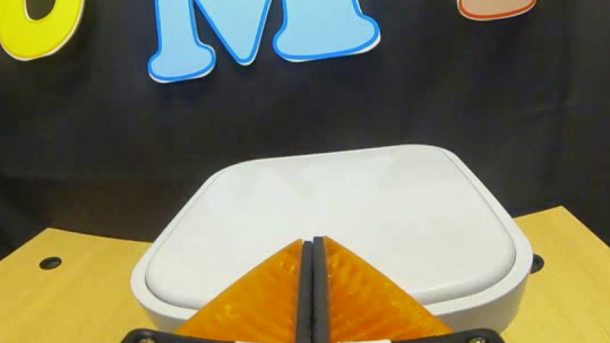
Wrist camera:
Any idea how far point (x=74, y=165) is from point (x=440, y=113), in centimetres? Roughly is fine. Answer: 68 centimetres
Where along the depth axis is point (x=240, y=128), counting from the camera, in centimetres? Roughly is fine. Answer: 54 centimetres
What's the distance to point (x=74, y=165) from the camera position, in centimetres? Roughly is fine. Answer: 61 centimetres
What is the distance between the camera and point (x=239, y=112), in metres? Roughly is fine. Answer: 0.52 metres
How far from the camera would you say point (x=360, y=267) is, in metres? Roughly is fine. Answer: 0.14 metres
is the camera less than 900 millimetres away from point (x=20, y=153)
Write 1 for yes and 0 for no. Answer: 1
